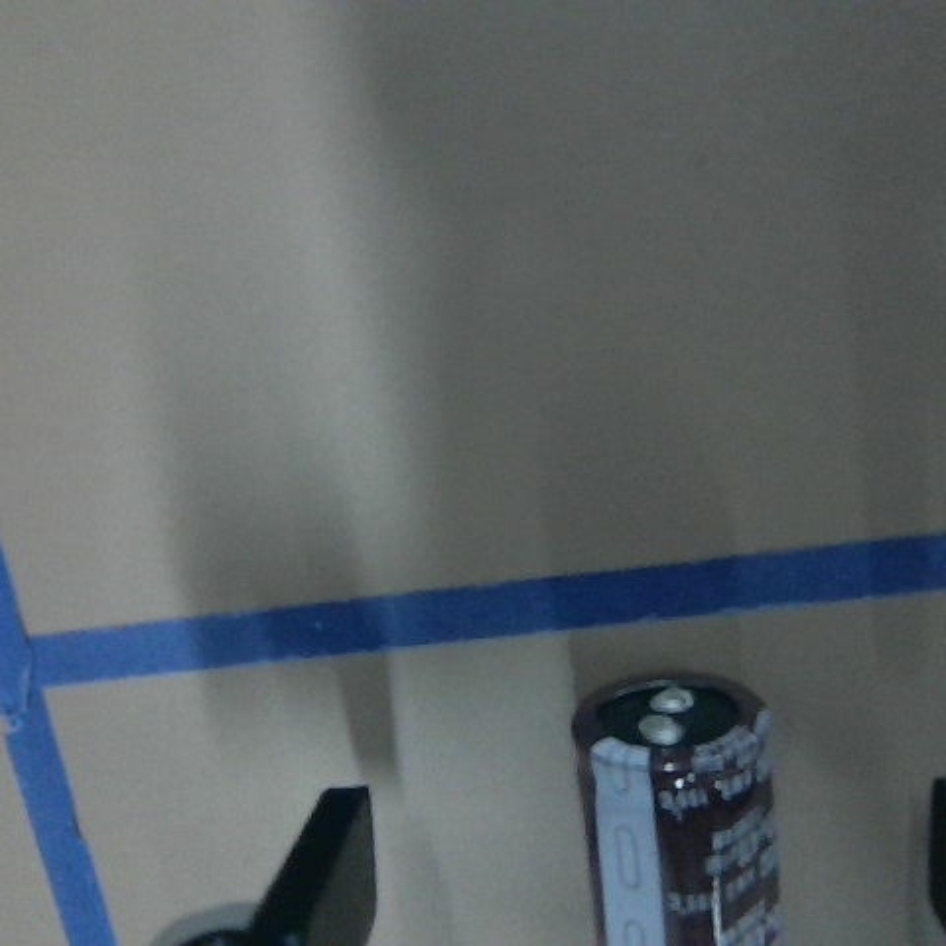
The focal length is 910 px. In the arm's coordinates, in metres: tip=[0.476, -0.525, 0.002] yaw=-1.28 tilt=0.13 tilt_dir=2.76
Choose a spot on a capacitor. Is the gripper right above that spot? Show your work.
Capacitor: at (682, 820)
Spot straight below the gripper: (643, 803)
Offset right in the image ≈ 0.007 m
Offset up in the image ≈ 0.000 m
Image right, in the arm's axes = (cos(yaw), sin(yaw)) = (cos(-1.28), sin(-1.28)) = (0.287, -0.958)
Image up, in the arm's axes = (-sin(yaw), cos(yaw)) = (0.958, 0.287)
Move = offset right · image right + offset up · image up = 0.007 · (0.287, -0.958) + 0.000 · (0.958, 0.287) = (0.002, -0.007) m
Goal = tip + move = (0.476, -0.525) + (0.002, -0.007) = (0.478, -0.532) m
Length of the move = √(0.002² + (-0.007)²) = 0.007 m
Lined up (within 0.02 m)? 0.007 < 0.02, so yes
